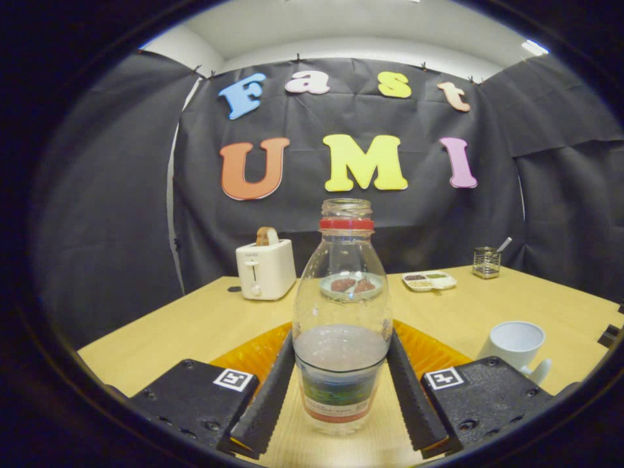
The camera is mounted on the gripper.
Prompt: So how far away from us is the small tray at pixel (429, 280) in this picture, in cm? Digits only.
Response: 55.2

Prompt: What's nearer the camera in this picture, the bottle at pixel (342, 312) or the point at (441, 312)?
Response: bottle at pixel (342, 312)

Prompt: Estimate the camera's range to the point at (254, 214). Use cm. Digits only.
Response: 82.1

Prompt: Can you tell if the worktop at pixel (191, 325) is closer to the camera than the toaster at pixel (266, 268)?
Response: yes

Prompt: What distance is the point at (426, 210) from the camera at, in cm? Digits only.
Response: 77.2

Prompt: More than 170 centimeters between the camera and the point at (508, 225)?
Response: no

